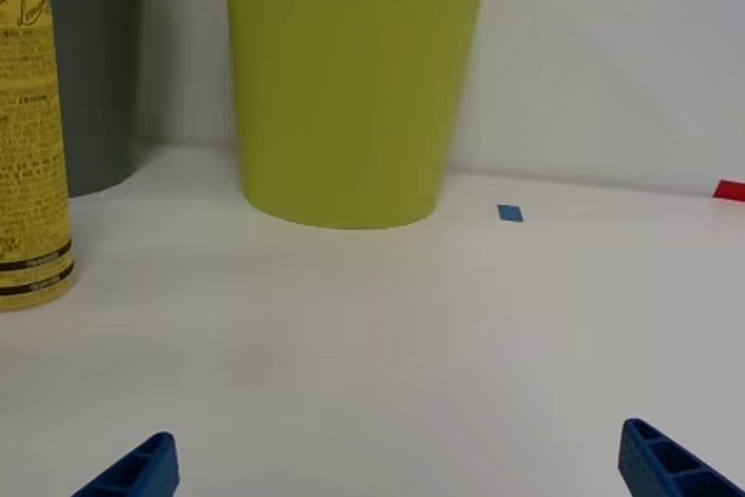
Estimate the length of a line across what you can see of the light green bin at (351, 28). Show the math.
Real size: about 16.5 cm
Edges: (232, 33), (466, 64)
Size in pixels = sqrt((466 - 232)^2 + (64 - 33)^2) = 236 px
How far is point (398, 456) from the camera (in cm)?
27.7
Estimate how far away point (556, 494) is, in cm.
26.6
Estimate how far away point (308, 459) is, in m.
0.27
